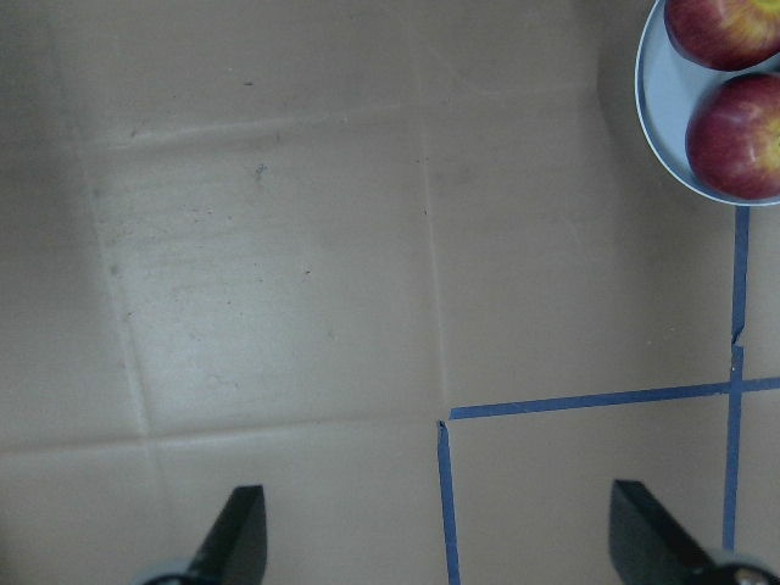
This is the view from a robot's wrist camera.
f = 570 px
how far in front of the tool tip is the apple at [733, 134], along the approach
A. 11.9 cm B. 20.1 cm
B
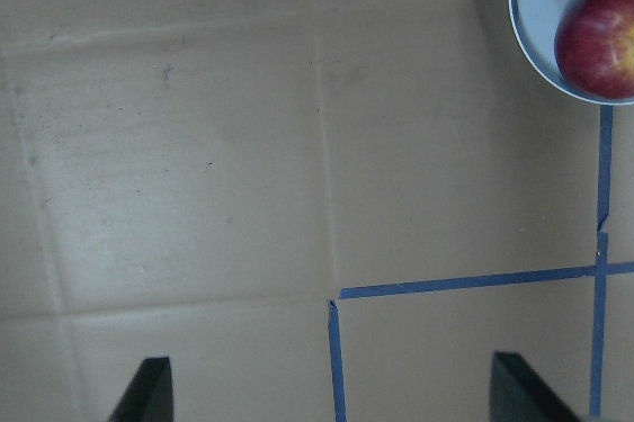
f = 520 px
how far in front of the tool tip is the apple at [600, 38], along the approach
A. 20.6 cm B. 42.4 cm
A
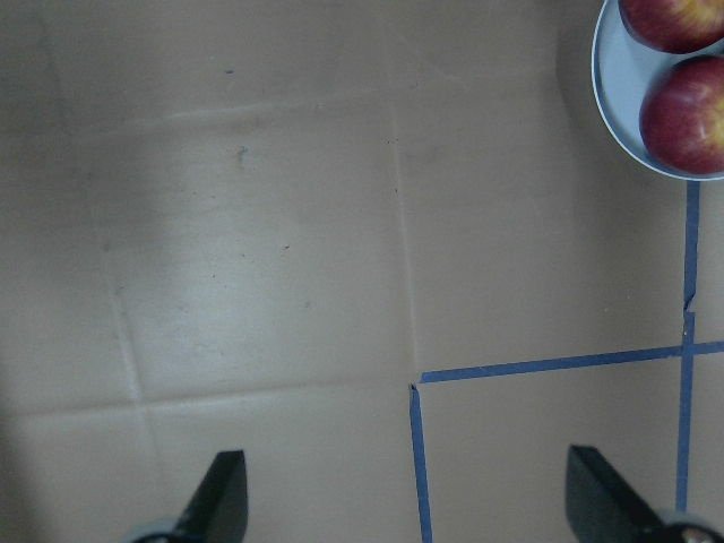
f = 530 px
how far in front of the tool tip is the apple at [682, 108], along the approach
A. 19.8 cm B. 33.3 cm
A
